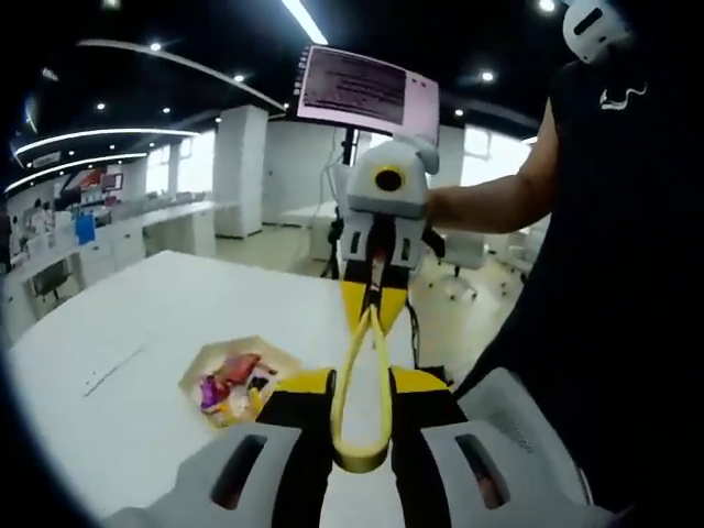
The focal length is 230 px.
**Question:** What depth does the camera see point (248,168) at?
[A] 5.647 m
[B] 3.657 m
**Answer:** B

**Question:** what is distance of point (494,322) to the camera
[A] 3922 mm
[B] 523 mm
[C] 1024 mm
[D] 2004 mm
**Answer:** D

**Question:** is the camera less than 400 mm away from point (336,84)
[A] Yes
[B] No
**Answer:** B

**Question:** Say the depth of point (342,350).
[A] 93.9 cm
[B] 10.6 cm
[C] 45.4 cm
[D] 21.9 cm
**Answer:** C

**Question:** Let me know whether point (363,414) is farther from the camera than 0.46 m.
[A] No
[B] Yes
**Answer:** A

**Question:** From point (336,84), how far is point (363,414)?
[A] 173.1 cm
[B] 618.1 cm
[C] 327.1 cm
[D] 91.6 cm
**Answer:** D

